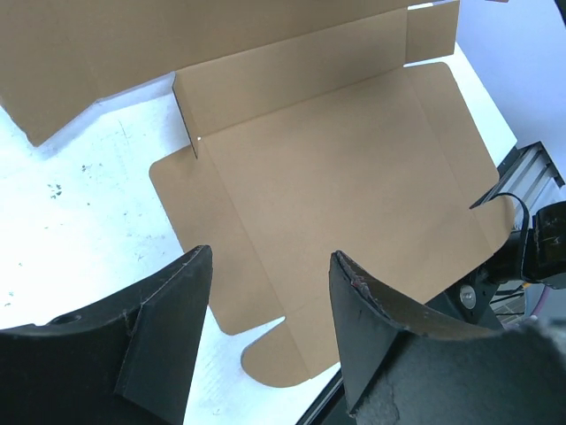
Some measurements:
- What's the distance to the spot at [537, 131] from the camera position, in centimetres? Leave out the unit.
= 61.8
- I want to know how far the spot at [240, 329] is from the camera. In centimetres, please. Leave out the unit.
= 28.9
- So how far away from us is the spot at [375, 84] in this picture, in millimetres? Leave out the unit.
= 403
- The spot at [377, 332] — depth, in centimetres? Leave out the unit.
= 7.3
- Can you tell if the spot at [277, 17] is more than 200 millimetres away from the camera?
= Yep
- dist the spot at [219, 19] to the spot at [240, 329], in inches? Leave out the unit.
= 10.0
